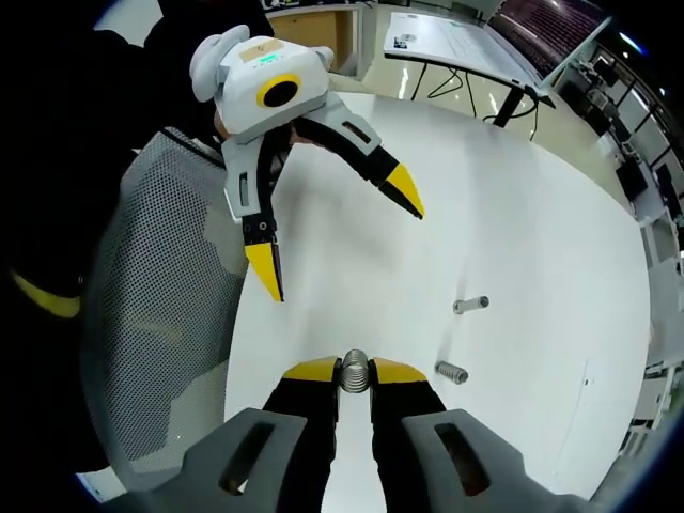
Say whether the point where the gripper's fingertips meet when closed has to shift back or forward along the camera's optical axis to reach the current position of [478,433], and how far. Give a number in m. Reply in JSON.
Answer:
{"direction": "back", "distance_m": 0.083}

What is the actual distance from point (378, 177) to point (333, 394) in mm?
149

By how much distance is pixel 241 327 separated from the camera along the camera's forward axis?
0.236 m

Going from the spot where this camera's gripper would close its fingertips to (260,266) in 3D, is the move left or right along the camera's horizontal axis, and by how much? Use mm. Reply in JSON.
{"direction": "left", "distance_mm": 70}

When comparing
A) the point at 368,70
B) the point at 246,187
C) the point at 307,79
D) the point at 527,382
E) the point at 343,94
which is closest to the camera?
the point at 307,79

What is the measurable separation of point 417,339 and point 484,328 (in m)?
0.088

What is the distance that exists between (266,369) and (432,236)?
24.9 centimetres

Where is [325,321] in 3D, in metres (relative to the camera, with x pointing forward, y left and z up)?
(0.238, 0.027, -0.064)

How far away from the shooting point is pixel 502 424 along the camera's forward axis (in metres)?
0.190

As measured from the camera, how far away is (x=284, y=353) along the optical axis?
0.228 meters

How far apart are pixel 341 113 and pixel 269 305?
0.208 meters

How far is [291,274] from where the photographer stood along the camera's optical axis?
25.3 centimetres

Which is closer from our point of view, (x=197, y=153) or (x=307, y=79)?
(x=307, y=79)

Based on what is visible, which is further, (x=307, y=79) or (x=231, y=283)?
(x=231, y=283)

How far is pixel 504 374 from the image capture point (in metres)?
0.211

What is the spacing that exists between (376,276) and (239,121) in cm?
20.1

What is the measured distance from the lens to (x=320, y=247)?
261 millimetres

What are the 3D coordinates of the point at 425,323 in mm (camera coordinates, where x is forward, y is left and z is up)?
(235, -83, -68)

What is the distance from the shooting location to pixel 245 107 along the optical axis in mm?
100

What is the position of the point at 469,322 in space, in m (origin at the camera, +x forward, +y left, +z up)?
(0.233, -0.140, -0.071)

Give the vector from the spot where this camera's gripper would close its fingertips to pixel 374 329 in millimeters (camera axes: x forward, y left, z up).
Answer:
(109, -22, -11)

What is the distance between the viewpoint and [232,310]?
26.4 centimetres

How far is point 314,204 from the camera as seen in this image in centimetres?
27.8

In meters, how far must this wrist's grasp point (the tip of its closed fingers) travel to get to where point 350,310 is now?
0.116

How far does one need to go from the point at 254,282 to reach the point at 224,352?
0.111 meters

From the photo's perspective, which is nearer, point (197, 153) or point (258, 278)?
point (197, 153)

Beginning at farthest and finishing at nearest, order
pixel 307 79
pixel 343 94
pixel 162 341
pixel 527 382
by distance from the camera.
pixel 343 94 > pixel 527 382 > pixel 162 341 > pixel 307 79
